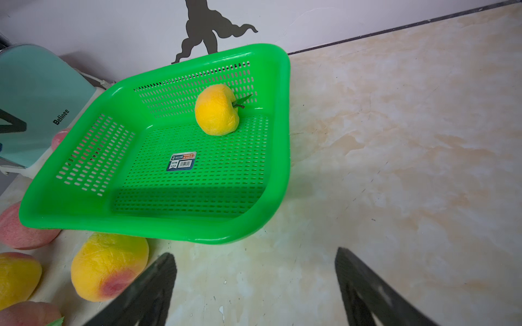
Query: Along the approach direction, how far must the gripper still advance to reach the small label seen at (182,160)?
A: 82.5 centimeters
B: 43.9 centimeters
C: 23.4 centimeters
Result: C: 23.4 centimeters
Query: fingers to the green basket seen at (104,186) how far
A: 25.6 centimeters
B: 36.6 centimeters
Result: B: 36.6 centimeters
Query: Tell me the sideways distance I'd have to cover to line up with the small label seen at (182,160).
A: right 13.6 centimeters
B: left 13.6 centimeters
Result: B: left 13.6 centimeters
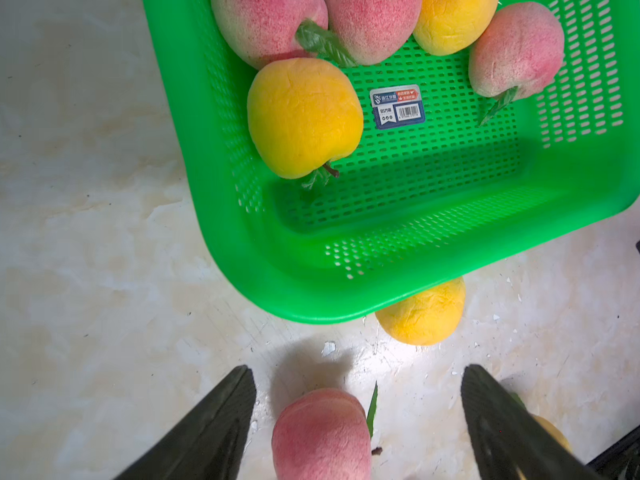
Query: Along the approach direction, how far must the gripper still advance to reach the pink peach seen at (257,24)?
A: 13.5 centimeters
B: 25.6 centimeters
C: 7.2 centimeters
D: 48.2 centimeters
Result: A: 13.5 centimeters
Query: fingers to the label seen at (398,104) how far
A: 34.6 centimeters
B: 22.8 centimeters
Result: B: 22.8 centimeters
Query: Tell me the sideways distance I'd have to cover to line up with the basket seen at (449,194).
A: left 9.7 centimeters
B: right 9.7 centimeters
Result: B: right 9.7 centimeters
